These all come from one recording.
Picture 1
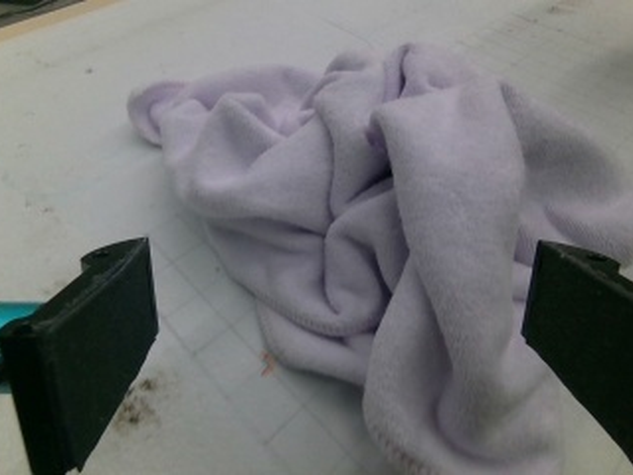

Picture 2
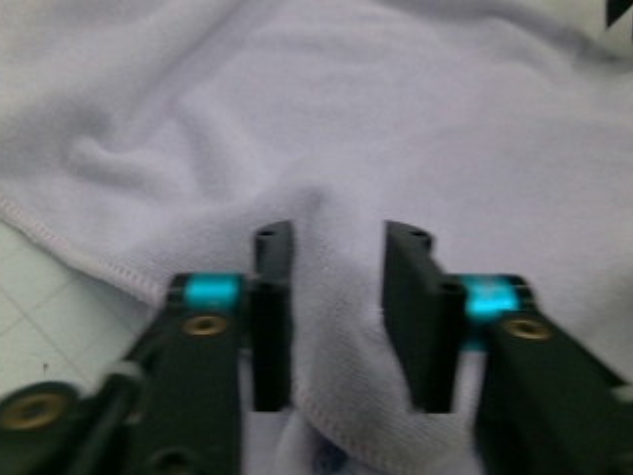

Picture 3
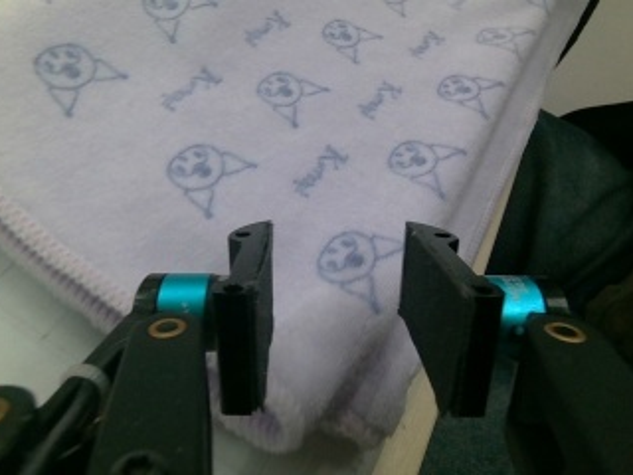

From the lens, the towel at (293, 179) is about 16 cm away.
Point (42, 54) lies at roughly 15 cm from the camera.
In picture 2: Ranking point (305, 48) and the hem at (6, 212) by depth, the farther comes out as point (305, 48).
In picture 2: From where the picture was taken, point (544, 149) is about 21 cm away.
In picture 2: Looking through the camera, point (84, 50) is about 21 cm away.
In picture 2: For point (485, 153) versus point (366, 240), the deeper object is point (485, 153).
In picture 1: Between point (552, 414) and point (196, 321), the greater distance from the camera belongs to point (196, 321).
